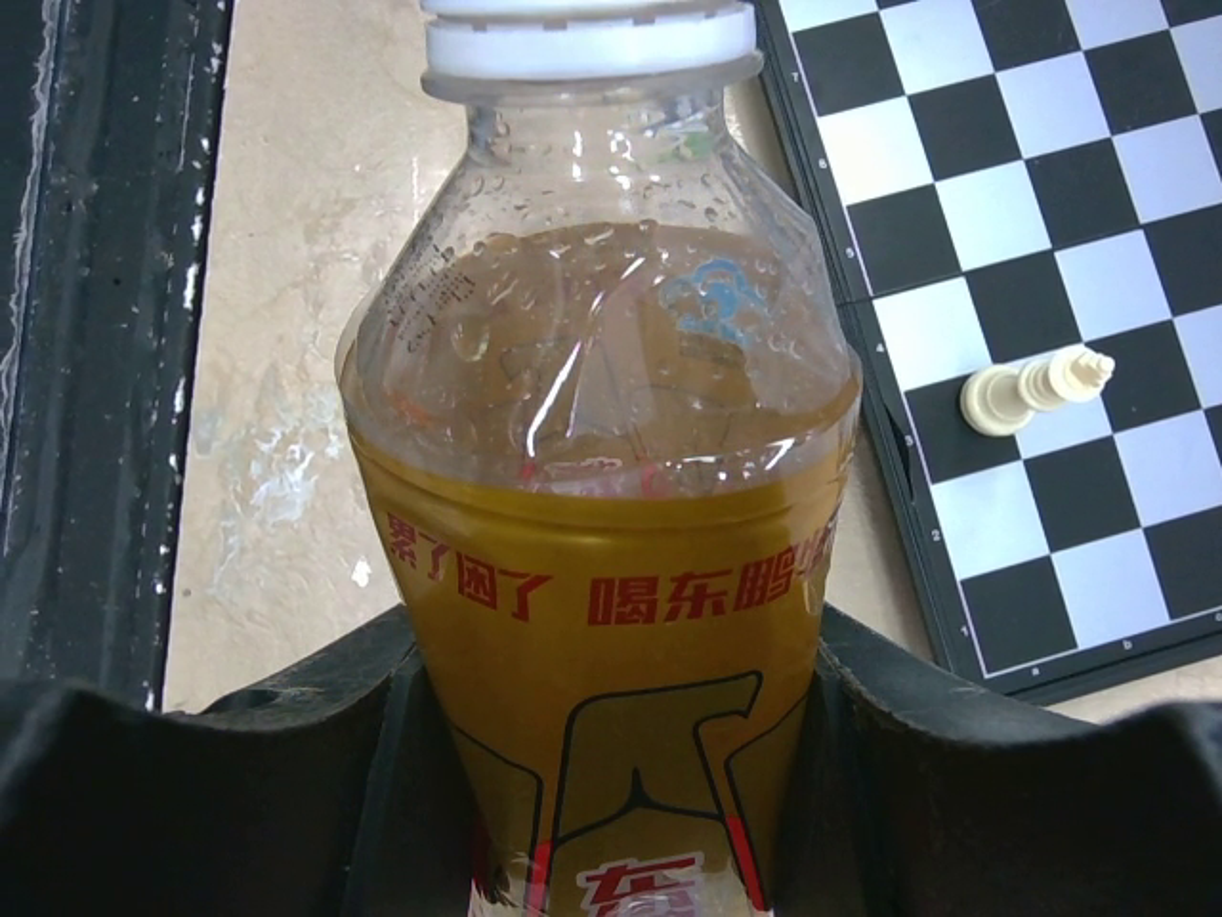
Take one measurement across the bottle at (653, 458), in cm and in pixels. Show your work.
Physical span ≈ 4.9 cm
Edge pixels: (358, 458), (848, 458)
Span in pixels = 848 − 358 = 490 px
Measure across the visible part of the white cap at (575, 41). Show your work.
Physical span ≈ 2.9 cm
Edge pixels: (426, 41), (755, 41)
Span in pixels = 755 − 426 = 329 px
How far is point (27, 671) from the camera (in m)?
0.274
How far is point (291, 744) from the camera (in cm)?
5.0
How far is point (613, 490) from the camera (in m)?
0.064
